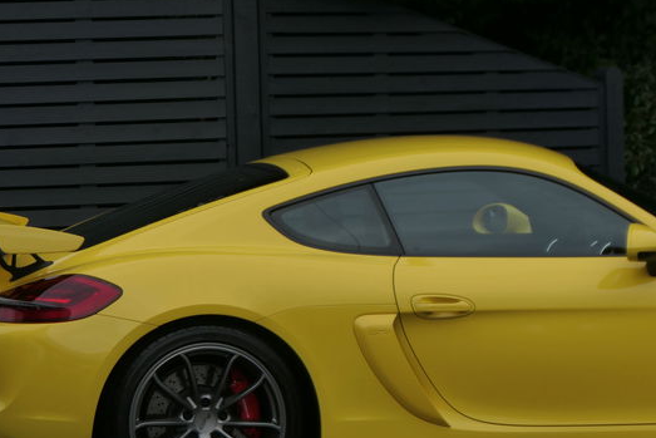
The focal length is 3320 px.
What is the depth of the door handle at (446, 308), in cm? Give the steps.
Edge pixels: (411, 307), (475, 307)
Real size: about 21.9 cm
Apparent size = 475 - 411 = 64 px
Distance = focal length * real size / apparent size = 3320 * 21.9 / 64 = 1136.1 cm
